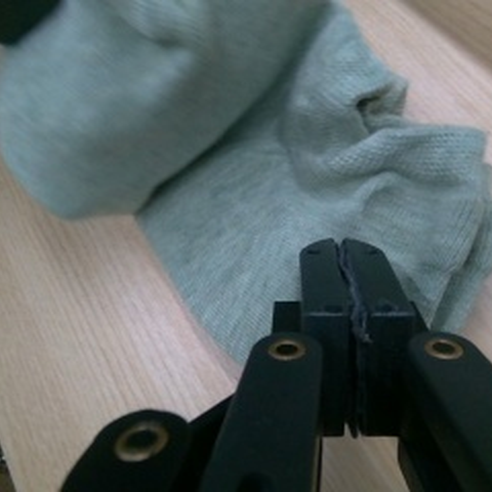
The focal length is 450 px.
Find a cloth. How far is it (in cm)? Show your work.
Pixel: (199, 115)
Edges: (167, 269), (358, 31)
Span in the image = sqrt((358 - 167)^2 + (269 - 31)^2) = 305 px
Physical span ≈ 7.5 cm
Depth = focal length * physical span / span in the image = 450 * 7.5 / 305 = 11.1 cm
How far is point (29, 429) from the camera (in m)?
0.12
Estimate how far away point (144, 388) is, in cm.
11.8
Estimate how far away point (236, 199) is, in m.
0.11
